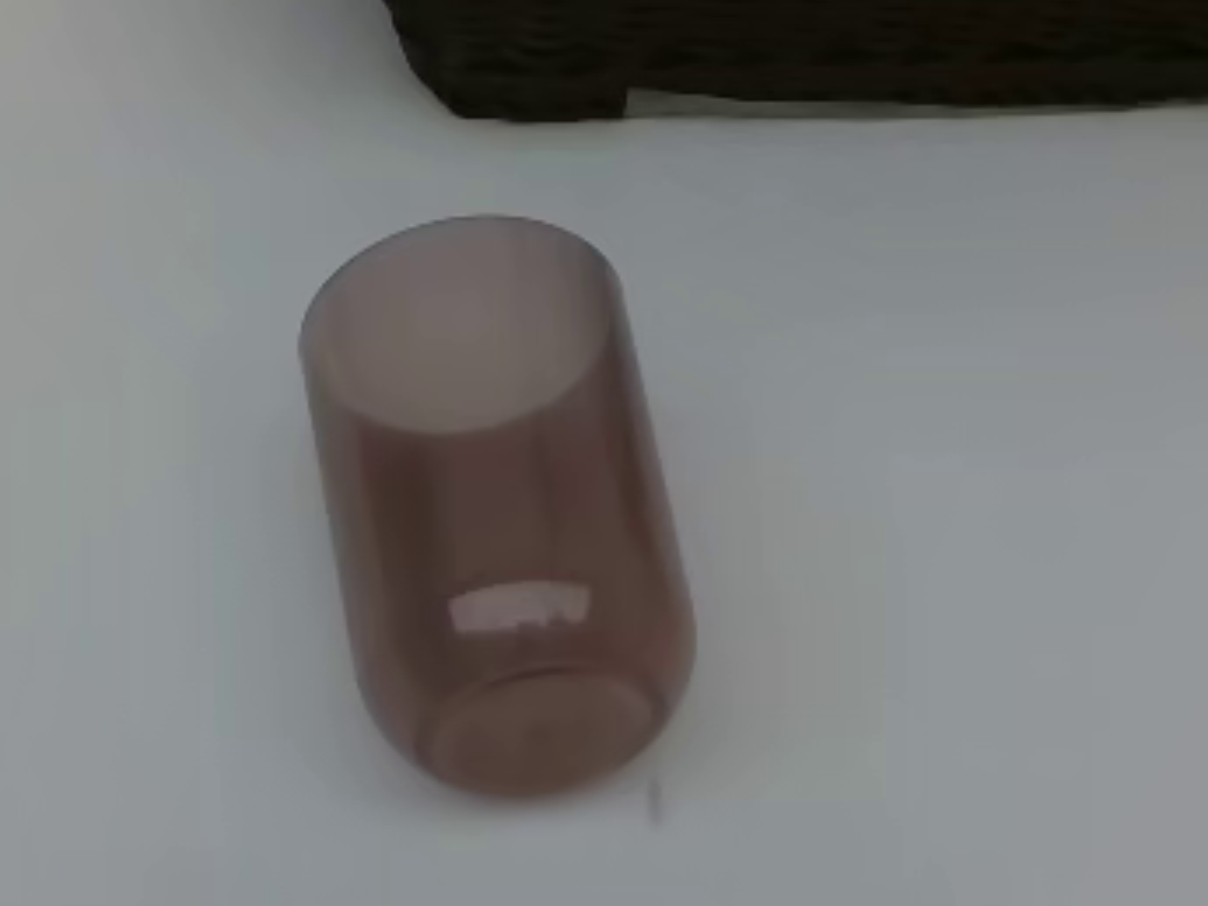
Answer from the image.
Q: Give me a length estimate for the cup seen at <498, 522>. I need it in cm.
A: 11.9 cm
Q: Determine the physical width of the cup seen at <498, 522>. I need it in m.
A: 0.066 m
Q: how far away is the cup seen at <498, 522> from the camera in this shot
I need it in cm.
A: 39.7 cm
